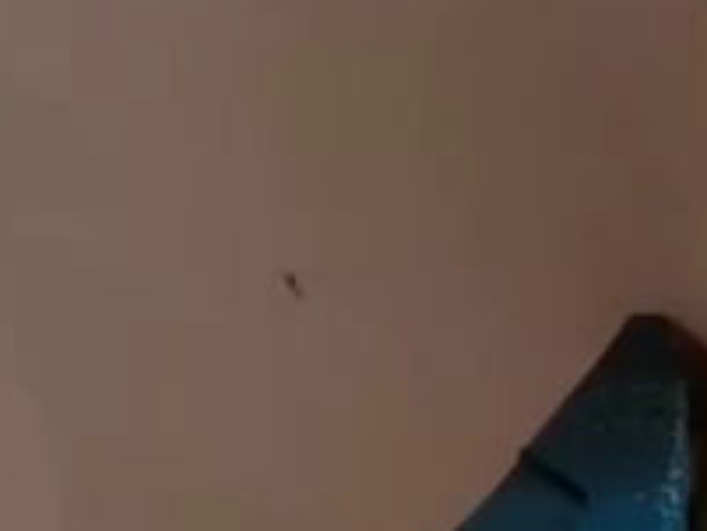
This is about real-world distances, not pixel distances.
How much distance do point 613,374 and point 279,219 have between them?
0.063 m

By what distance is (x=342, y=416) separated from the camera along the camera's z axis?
14.1cm

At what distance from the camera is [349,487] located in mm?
142

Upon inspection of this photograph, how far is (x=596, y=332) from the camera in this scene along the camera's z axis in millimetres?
112

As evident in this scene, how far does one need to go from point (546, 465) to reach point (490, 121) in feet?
0.166

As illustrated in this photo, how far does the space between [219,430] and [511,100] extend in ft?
0.210

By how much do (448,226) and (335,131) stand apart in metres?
0.019

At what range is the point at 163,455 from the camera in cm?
16.0

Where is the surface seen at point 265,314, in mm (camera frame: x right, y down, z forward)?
(-10, 6, 147)

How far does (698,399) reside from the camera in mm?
86

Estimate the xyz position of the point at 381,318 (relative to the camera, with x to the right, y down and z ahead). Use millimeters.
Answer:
(4, 6, 135)

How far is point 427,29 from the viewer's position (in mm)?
120

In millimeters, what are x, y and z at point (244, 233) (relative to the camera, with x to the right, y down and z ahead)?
(-13, -4, 147)

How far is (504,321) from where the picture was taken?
0.122 m

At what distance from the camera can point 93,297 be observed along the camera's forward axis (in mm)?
165

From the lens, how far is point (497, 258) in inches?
4.74
